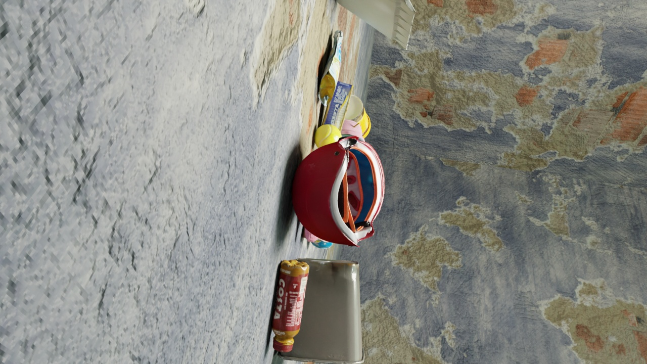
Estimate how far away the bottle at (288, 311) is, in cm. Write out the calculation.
Endpoints: (296, 259), (282, 352)
Physical size ≈ 18.6 cm
Apparent size = √((296 − 282)² + (352 − 259)²) = 94 px
Focal length ≈ 460 px
Distance from the camera = focal length × physical size / apparent size = 460 × 18.6 / 94 = 91.0 cm
